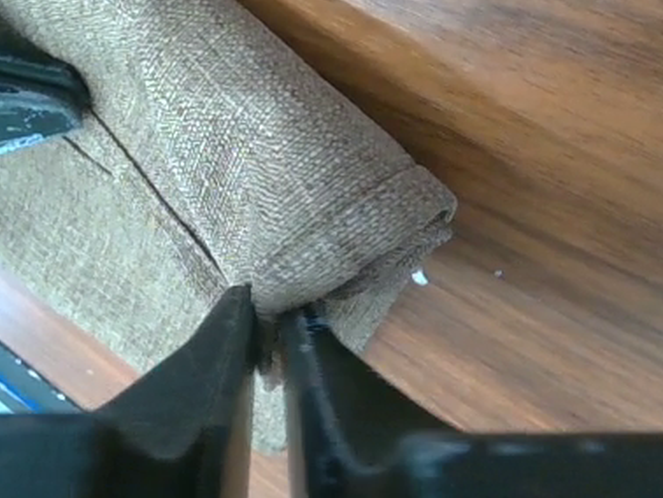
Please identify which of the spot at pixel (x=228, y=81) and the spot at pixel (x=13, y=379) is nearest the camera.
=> the spot at pixel (x=228, y=81)
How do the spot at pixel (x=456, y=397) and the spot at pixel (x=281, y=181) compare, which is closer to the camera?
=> the spot at pixel (x=281, y=181)
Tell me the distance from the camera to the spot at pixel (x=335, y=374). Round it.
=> 10 centimetres
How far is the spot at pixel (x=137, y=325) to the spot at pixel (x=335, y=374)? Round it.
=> 16 centimetres
